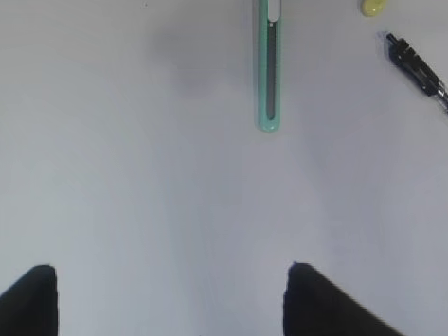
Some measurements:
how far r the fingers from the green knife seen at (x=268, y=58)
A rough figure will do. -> 264 millimeters.
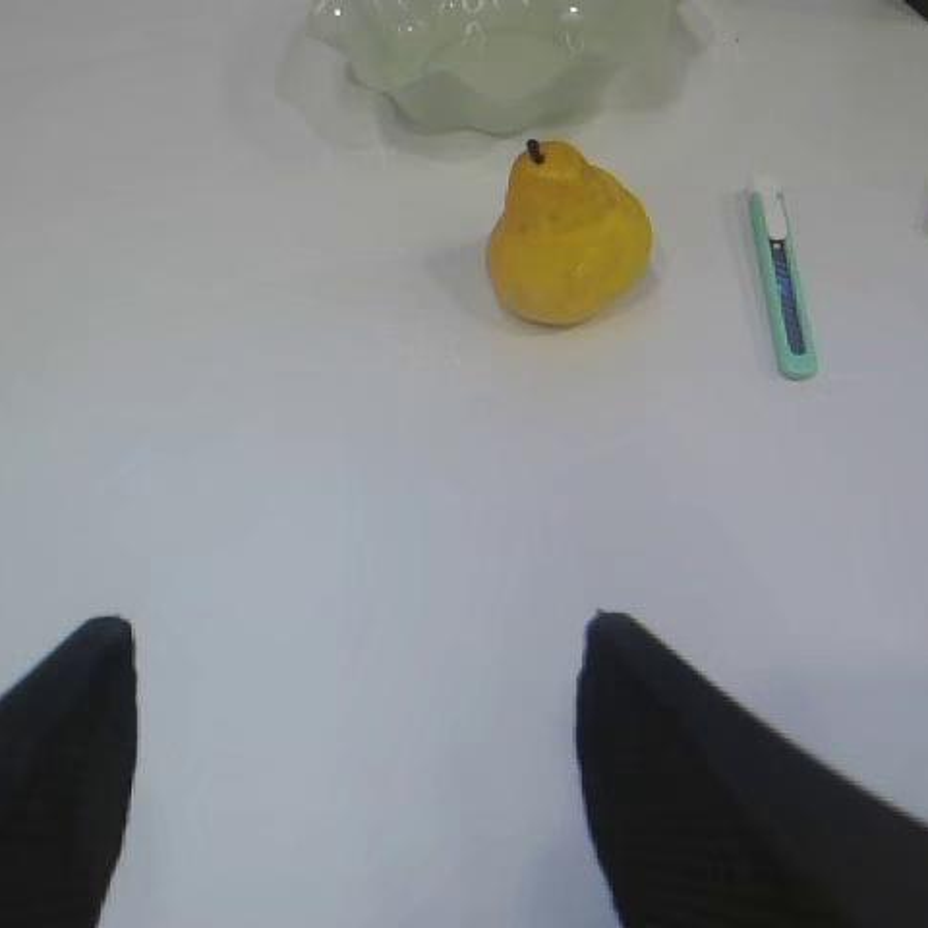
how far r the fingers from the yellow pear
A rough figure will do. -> 330 millimeters.
